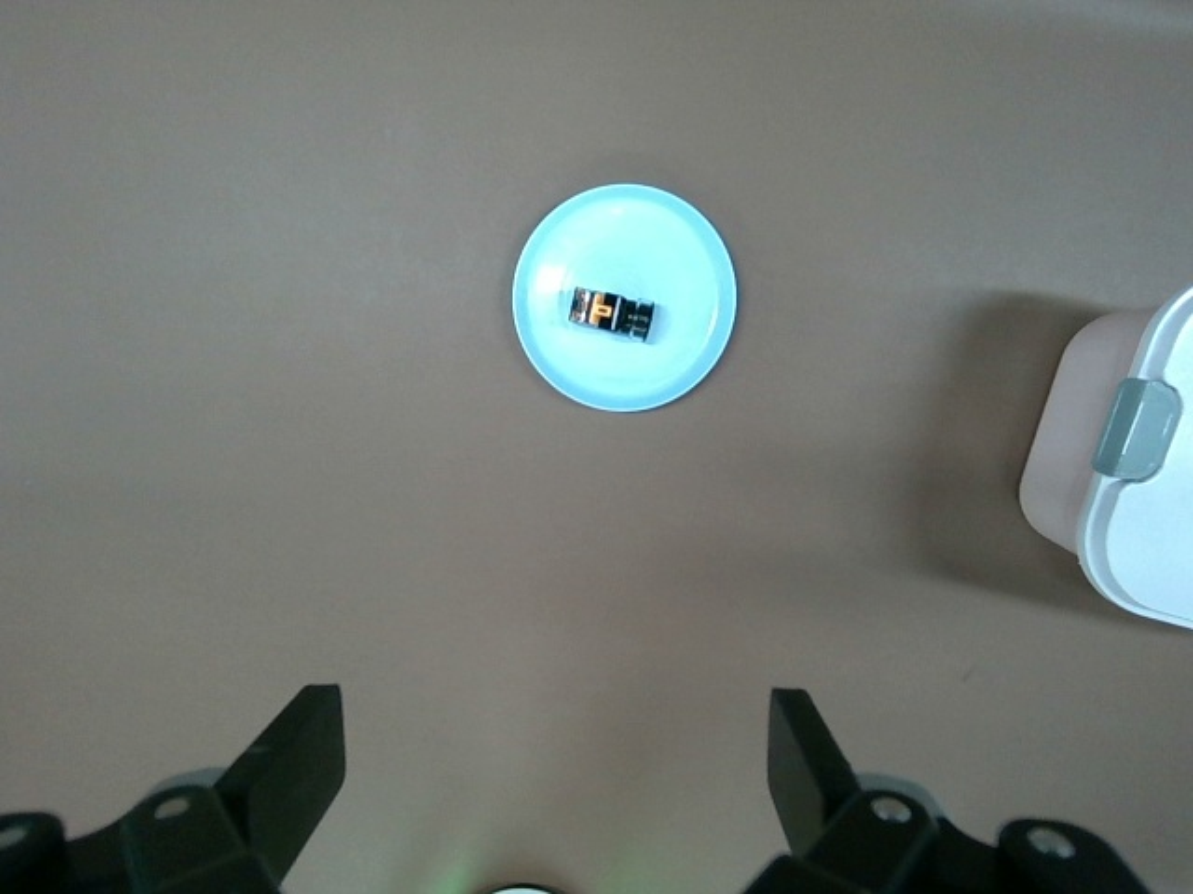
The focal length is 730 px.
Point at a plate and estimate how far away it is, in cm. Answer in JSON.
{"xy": [630, 241], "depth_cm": 59.9}
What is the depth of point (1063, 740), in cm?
66.1
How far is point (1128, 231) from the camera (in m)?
0.592
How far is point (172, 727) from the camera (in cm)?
69.1
